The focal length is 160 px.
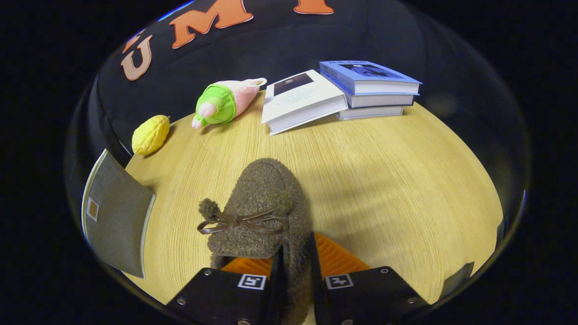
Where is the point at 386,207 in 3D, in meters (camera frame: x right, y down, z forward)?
(0.122, 0.064, 0.167)

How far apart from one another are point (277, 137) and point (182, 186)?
234mm

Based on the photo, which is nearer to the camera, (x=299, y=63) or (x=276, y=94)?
(x=276, y=94)

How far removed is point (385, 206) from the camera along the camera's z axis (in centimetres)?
16.8

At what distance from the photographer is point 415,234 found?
5.02 inches

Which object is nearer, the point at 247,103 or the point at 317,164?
the point at 317,164

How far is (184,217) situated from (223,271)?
215mm

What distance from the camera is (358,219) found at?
0.166m

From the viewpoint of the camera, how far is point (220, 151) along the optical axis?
32.2 cm

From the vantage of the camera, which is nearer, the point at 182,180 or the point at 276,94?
the point at 182,180

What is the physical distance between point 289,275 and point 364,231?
0.352ft

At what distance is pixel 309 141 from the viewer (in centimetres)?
28.3

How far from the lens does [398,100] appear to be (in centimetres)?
24.7

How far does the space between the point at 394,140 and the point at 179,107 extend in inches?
34.36

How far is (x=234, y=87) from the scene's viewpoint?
328 mm

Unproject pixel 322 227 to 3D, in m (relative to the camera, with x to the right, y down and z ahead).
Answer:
(0.038, 0.087, 0.170)

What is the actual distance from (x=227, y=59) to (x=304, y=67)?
31.6 cm

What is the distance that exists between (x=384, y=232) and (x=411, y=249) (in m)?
0.049

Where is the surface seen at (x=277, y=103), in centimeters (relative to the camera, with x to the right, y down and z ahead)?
(-2.6, -14.5, 32.2)

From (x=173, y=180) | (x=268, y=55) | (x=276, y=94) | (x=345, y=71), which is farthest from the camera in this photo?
(x=268, y=55)

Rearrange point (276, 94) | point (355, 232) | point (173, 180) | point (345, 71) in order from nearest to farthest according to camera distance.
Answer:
point (355, 232) → point (345, 71) → point (173, 180) → point (276, 94)

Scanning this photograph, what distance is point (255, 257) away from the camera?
9.7 cm

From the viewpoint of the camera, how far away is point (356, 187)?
0.198 m
